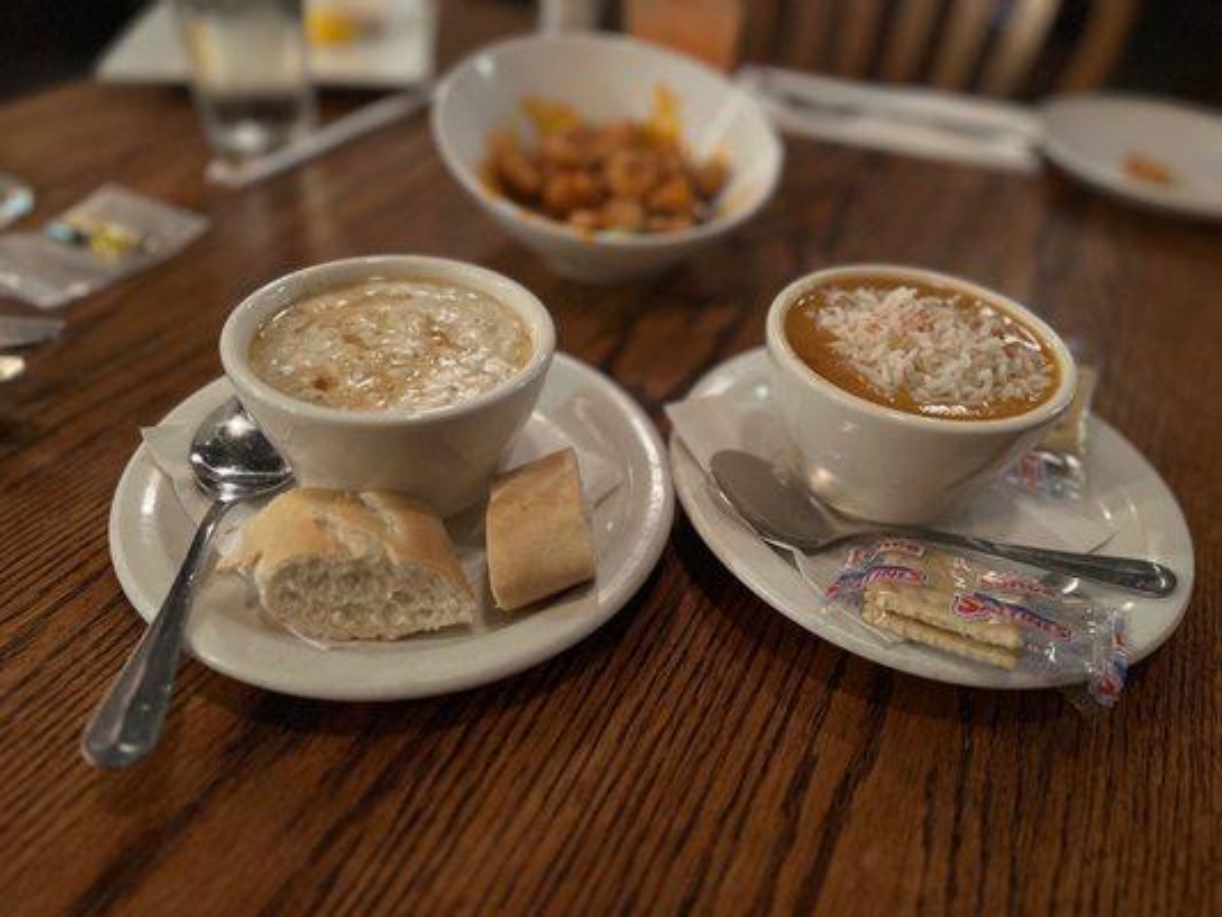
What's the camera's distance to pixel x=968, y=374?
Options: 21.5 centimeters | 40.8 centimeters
40.8 centimeters
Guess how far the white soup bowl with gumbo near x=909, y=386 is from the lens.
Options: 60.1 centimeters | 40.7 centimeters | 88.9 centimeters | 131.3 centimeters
40.7 centimeters
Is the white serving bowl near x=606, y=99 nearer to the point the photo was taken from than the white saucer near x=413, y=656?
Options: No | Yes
No
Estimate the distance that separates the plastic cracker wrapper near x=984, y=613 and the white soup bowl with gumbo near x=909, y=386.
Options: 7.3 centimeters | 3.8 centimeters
7.3 centimeters
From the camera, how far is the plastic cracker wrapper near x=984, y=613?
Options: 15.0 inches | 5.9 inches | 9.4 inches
15.0 inches
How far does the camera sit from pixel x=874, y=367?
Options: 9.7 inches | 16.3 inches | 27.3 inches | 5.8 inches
16.3 inches
